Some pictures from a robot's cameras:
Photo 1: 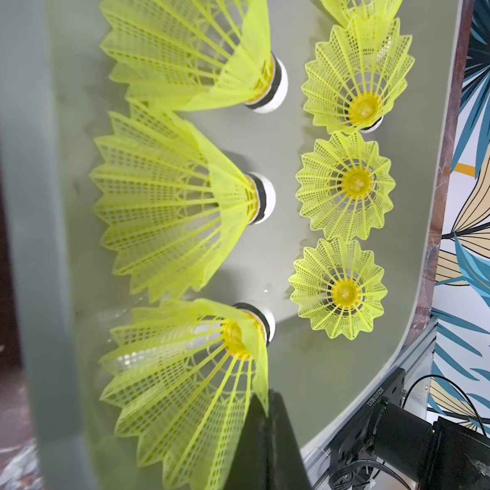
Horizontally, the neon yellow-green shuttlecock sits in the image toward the right.
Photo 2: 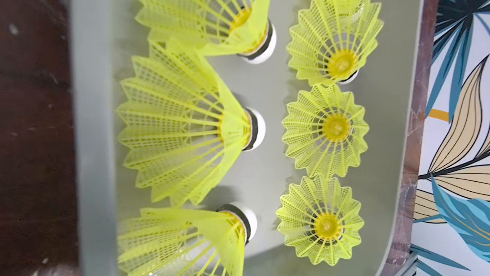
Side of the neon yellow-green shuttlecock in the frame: right.
